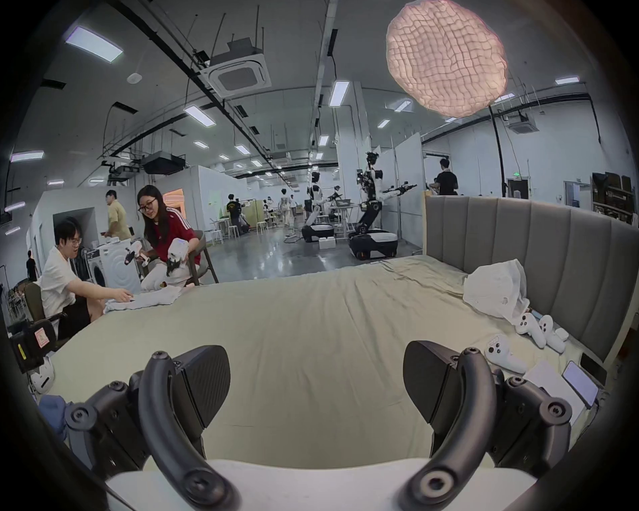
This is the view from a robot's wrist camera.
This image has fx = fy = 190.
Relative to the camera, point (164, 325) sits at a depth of 55.7 cm.
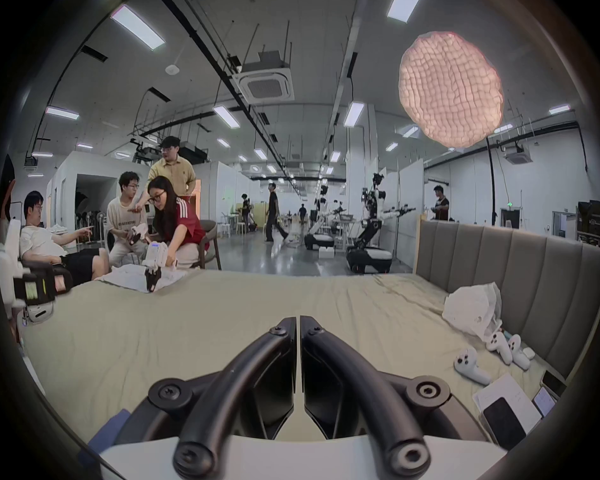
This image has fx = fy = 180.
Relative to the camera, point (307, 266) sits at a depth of 298.5 cm.
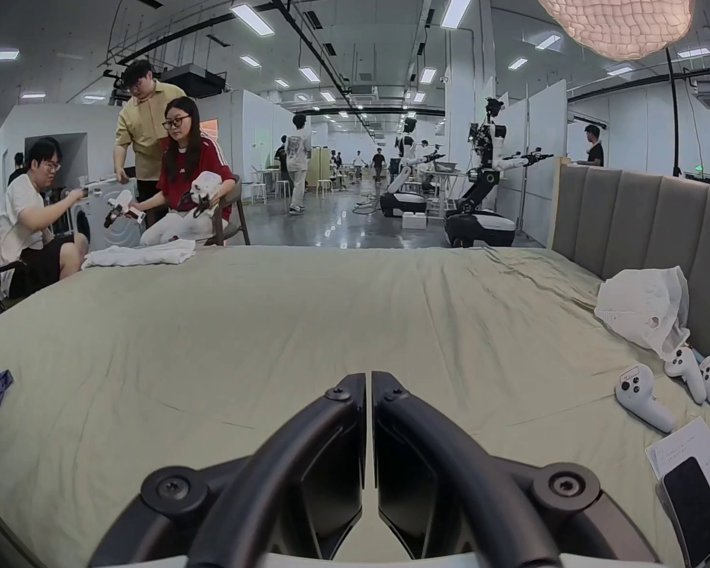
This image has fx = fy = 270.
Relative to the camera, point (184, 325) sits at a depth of 50.9 cm.
